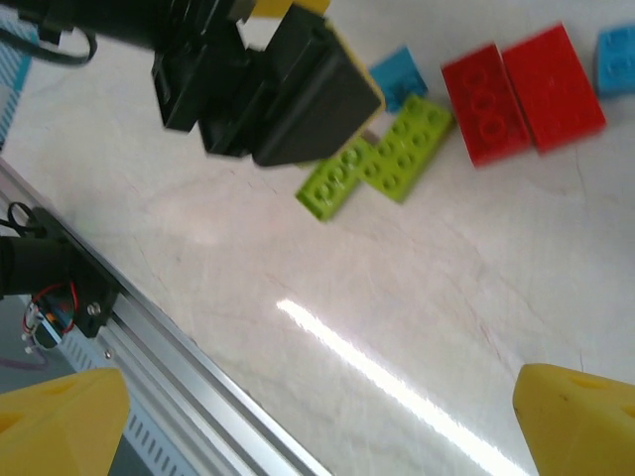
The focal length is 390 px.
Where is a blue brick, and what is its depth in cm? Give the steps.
Location: (395, 74)
Endpoints: (386, 57), (406, 97)
Span in pixels = sqrt((406 - 386)^2 + (97 - 57)^2) = 45 px
Physical span ≈ 2.8 cm
Distance = focal length * physical span / span in pixels = 390 * 2.8 / 45 = 24.3 cm
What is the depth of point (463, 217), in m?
0.245
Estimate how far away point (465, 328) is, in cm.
23.9
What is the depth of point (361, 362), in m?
0.270
